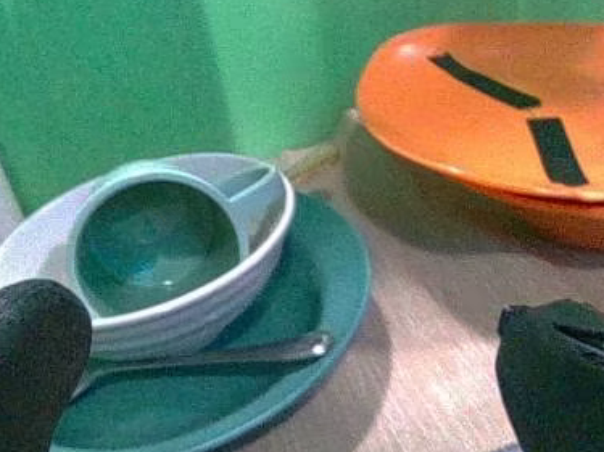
What's the additional depth of the spot at (347, 179) compared with the spot at (197, 190)? Answer: Around 17.2 cm.
camera-to-spot at (387, 18) minus camera-to-spot at (525, 134)? Answer: Around 13.3 cm.
Quick sanity check: the spot at (84, 71) more than 30 cm out from the camera? Answer: Yes.
